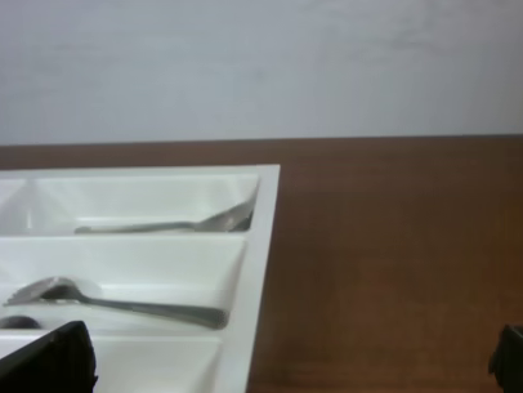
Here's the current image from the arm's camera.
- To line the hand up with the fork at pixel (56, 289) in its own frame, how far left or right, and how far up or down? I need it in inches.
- Move the gripper 8.5 in to the left and 6.6 in down.
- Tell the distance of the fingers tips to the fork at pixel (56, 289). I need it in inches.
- Distance is 14.1 in.
